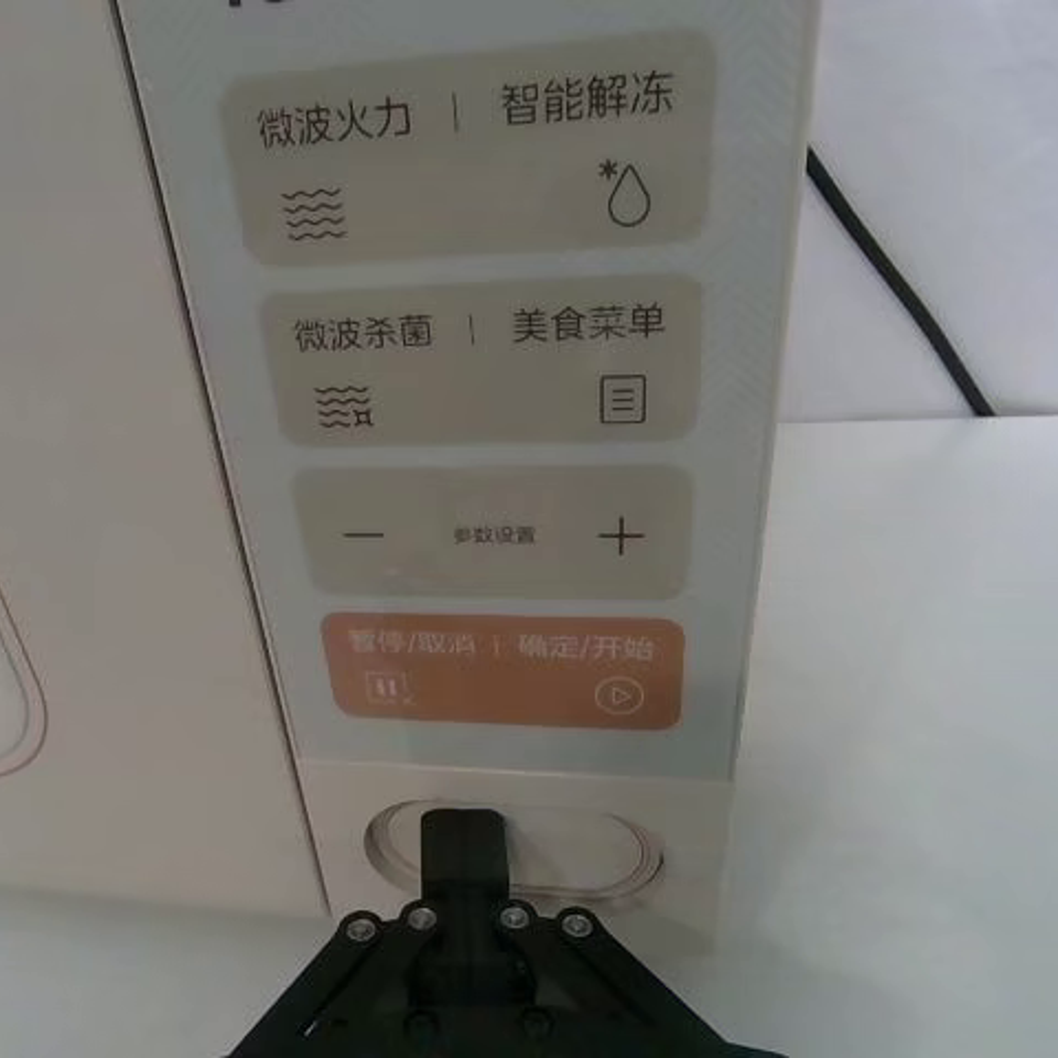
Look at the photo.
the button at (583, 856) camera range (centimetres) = 17
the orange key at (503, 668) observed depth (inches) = 6
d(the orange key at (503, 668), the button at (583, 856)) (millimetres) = 48
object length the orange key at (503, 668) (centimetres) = 6
